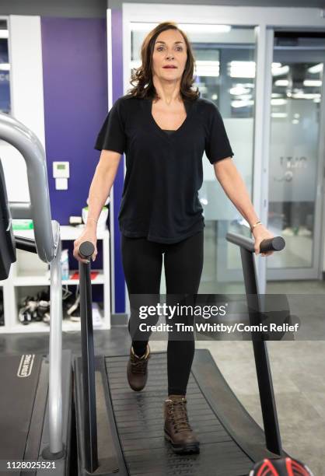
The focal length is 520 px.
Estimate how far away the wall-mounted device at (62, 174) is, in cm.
449.2
